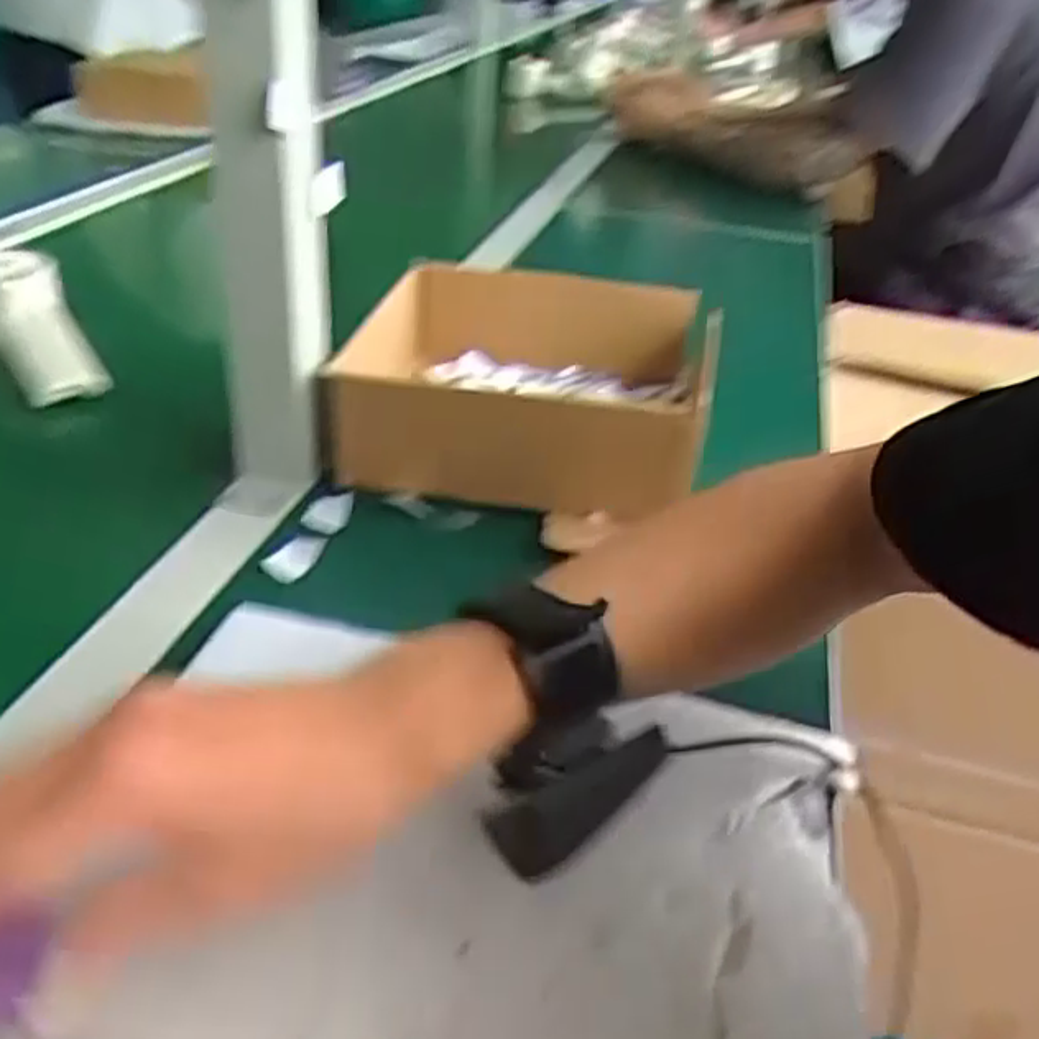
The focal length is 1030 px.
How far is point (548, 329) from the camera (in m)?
0.618
